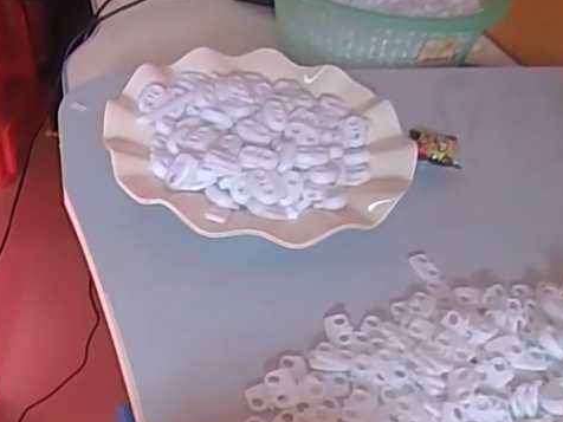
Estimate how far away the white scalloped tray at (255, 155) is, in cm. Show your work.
Opposite edges: (102, 123), (415, 169)
True size: about 18.7 cm
Apparent size = sqrt((415 - 102)^2 + (169 - 123)^2) = 316 px
Focal length: about 670 px
Distance from the camera = focal length * true size / apparent size = 670 * 18.7 / 316 = 39.6 cm
